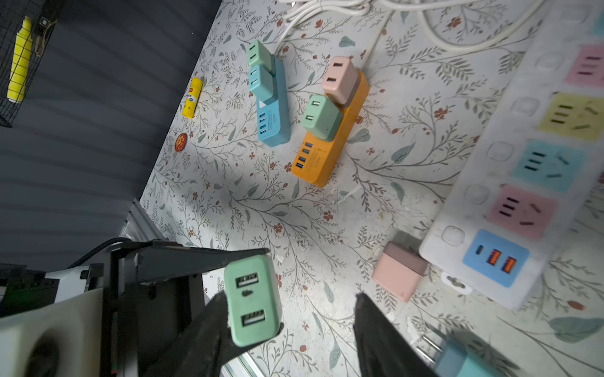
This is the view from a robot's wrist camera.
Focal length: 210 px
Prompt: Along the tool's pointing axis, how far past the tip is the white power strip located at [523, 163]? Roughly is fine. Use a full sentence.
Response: The axial distance from the jaws to the white power strip located at [523, 163] is 4 inches.

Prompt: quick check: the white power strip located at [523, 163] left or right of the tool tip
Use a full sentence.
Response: To center on the white power strip located at [523, 163], the arm must translate right.

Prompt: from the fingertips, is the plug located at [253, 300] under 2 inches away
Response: yes

